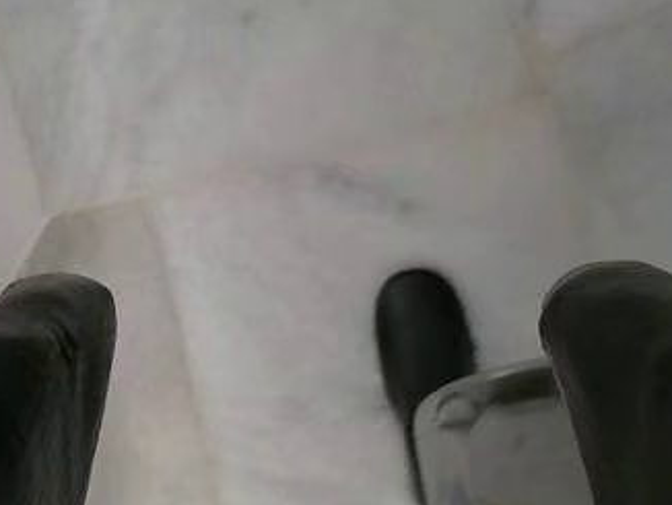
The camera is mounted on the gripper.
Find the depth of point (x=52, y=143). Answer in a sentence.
Seen from the camera, point (x=52, y=143) lies at a depth of 637 mm.

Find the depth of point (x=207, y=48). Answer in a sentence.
Seen from the camera, point (x=207, y=48) lies at a depth of 635 mm.

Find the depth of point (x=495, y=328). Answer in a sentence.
Seen from the camera, point (x=495, y=328) lies at a depth of 636 mm.

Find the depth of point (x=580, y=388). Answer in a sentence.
Seen from the camera, point (x=580, y=388) lies at a depth of 95 mm.

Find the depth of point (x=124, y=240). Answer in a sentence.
Seen from the camera, point (x=124, y=240) lies at a depth of 638 mm.

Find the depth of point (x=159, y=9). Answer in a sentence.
Seen from the camera, point (x=159, y=9) lies at a depth of 635 mm.

